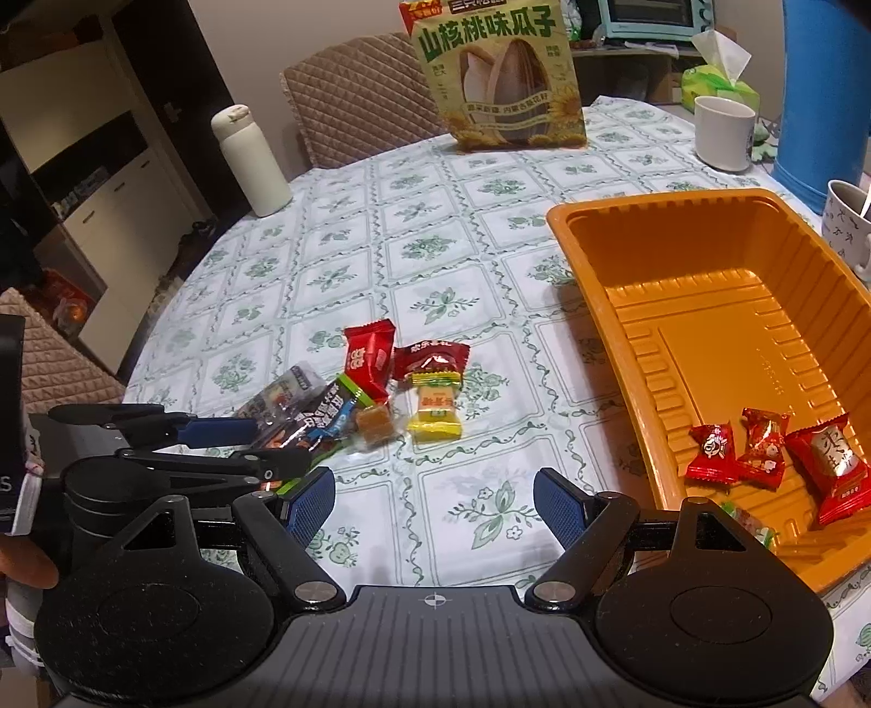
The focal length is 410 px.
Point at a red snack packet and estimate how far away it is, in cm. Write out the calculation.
Pixel: (370, 342)
Opposite edges: (345, 361), (389, 361)
Apparent size = 389 − 345 = 44 px
Real size ≈ 3.1 cm
Depth = focal length × real size / apparent size = 410 × 3.1 / 44 = 28.9 cm
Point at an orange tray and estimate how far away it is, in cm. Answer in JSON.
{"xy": [721, 305], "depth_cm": 25.1}
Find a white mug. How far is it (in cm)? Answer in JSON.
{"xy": [724, 123], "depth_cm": 31.6}
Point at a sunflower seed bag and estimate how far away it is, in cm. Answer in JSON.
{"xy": [497, 65], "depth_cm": 38.7}
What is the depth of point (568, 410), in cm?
23.8
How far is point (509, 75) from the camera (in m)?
0.397
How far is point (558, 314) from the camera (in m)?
0.289
